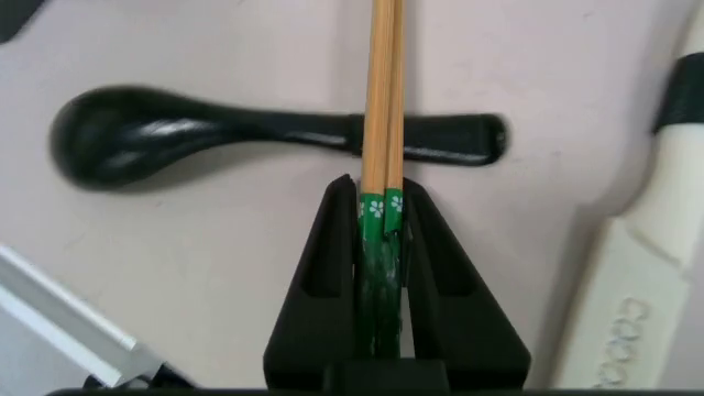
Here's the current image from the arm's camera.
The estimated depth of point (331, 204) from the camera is 10.8 cm.
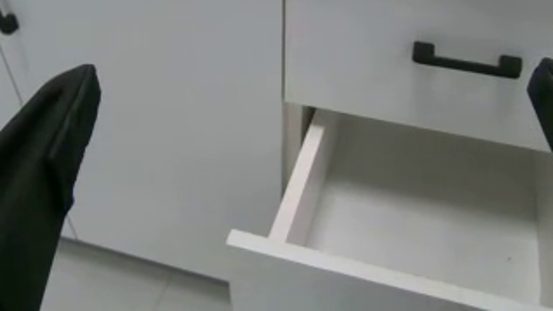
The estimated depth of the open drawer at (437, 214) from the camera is 75.8 cm.
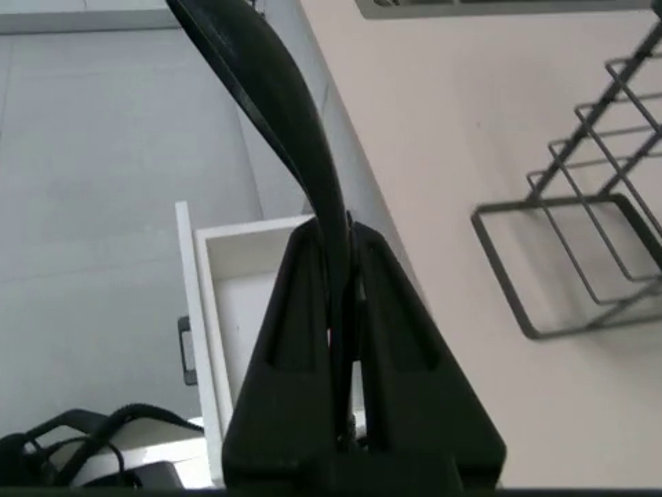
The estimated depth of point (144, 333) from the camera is 106.5 cm.
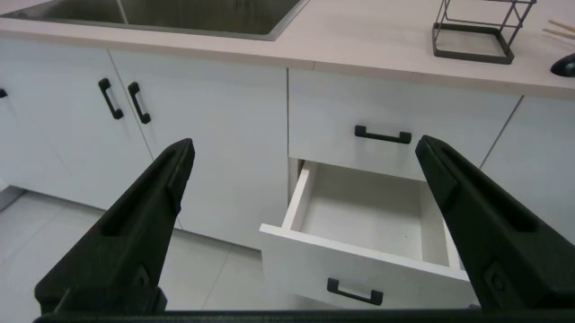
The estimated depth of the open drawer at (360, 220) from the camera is 74.1 cm.
